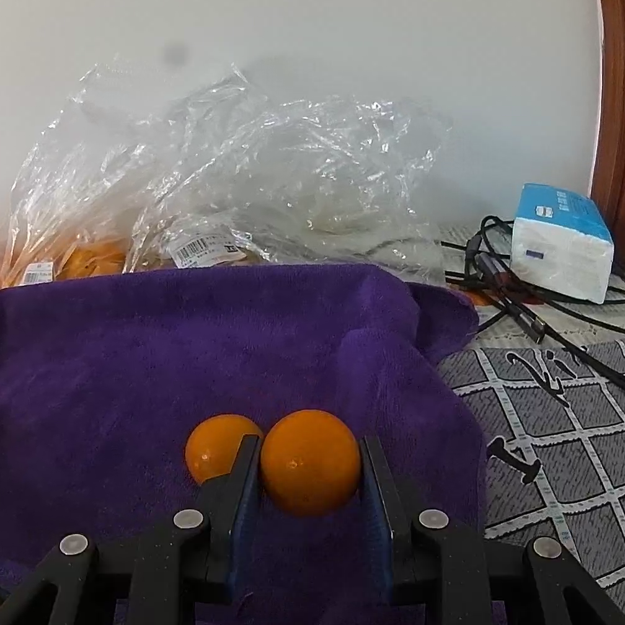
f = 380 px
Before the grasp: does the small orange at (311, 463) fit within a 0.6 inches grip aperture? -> no
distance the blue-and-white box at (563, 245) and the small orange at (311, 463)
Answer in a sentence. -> They're about 10.4 inches apart.
